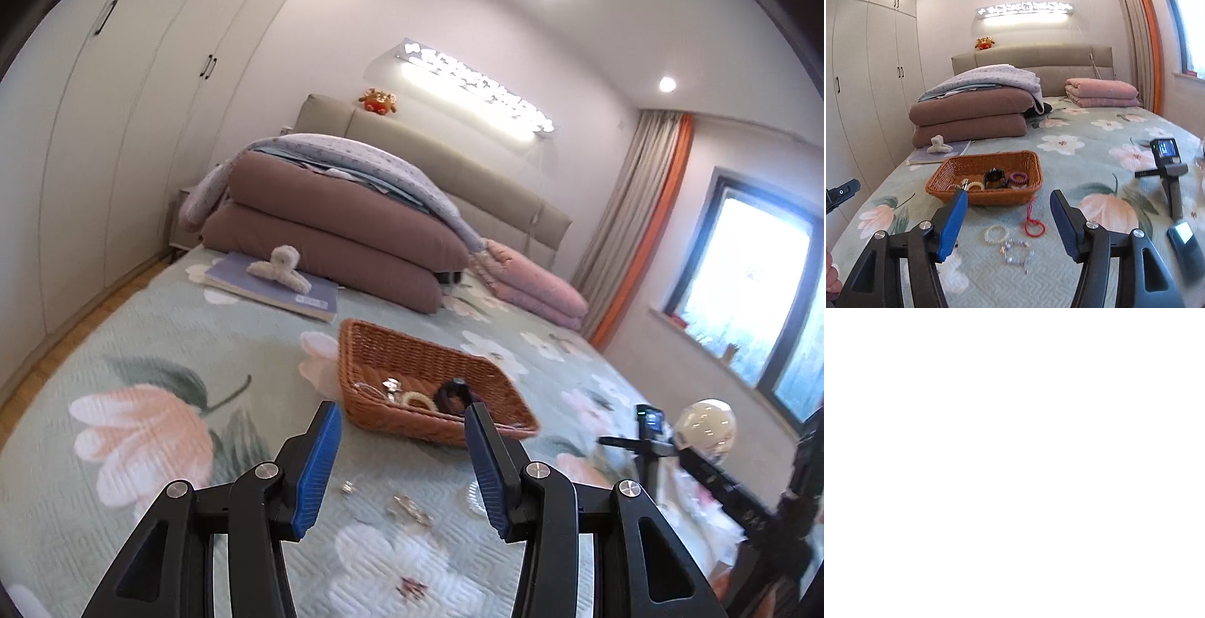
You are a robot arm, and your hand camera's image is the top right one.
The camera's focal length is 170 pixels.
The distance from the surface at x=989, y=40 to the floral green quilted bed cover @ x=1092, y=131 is 62.8 inches.
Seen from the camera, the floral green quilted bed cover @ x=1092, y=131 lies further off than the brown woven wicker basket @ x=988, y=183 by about 12.7 inches.
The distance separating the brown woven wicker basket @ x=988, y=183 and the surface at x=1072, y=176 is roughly 9.4 inches.
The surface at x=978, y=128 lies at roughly 30.3 inches from the camera.
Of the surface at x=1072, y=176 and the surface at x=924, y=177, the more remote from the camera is the surface at x=924, y=177.
